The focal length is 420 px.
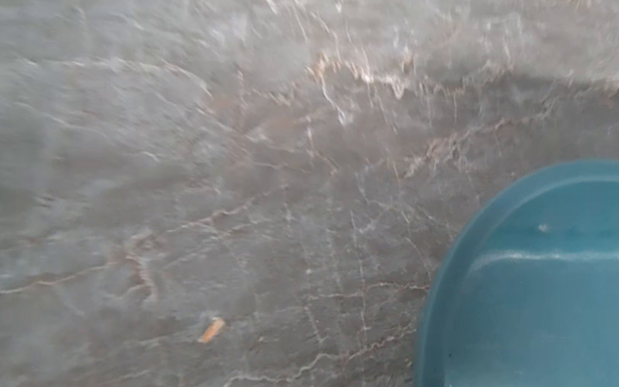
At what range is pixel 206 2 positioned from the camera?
18.3 centimetres

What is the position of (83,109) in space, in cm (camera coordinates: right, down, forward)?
(-7.4, -2.8, 17.5)

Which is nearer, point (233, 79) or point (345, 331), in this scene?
point (345, 331)

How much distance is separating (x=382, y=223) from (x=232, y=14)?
0.098 meters

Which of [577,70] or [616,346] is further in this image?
[577,70]

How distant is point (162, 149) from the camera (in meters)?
0.171

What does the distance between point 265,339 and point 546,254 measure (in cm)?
10.9

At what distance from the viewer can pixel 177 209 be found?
0.166 m

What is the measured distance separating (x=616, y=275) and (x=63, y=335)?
198mm

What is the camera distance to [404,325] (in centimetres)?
15.2

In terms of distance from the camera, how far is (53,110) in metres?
0.175

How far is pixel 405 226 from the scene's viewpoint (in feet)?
0.525

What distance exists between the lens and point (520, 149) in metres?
0.164

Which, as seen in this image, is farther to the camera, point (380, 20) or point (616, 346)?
point (380, 20)

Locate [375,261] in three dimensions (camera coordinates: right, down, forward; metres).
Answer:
(0.026, 0.024, 0.158)

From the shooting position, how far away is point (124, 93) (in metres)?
0.176

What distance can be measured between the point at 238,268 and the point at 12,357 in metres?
0.067

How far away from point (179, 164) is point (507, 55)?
140mm

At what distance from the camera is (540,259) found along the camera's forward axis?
15.0 centimetres

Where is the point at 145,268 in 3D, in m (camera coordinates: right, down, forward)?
(-0.051, 0.023, 0.162)

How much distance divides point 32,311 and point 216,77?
0.301 ft
